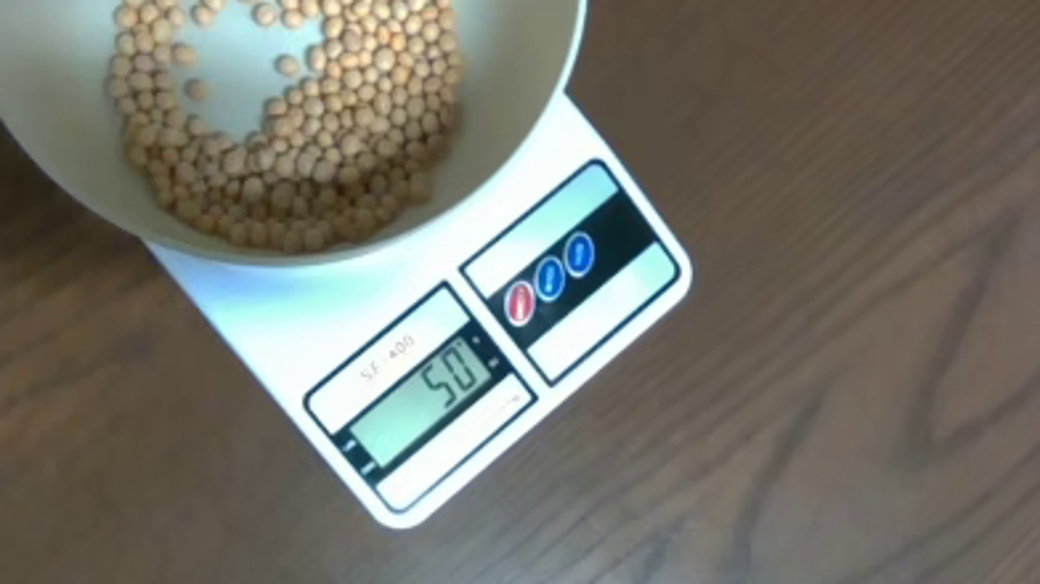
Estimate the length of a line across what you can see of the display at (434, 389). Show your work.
Actual span ≈ 5.1 cm
Opposite edges: (366, 447), (476, 355)
Apparent span = sqrt((476 - 366)^2 + (447 - 355)^2) = 143 px
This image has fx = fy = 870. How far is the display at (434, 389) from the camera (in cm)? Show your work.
Depth = focal length * actual span / apparent span = 870 * 5.1 / 143 = 31.0 cm
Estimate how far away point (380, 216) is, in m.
0.279
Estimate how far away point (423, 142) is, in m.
0.288
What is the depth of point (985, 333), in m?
0.347
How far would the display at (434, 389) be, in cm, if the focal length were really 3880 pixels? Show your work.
Depth = focal length * actual span / apparent span = 3880 * 5.1 / 143 = 138.4 cm
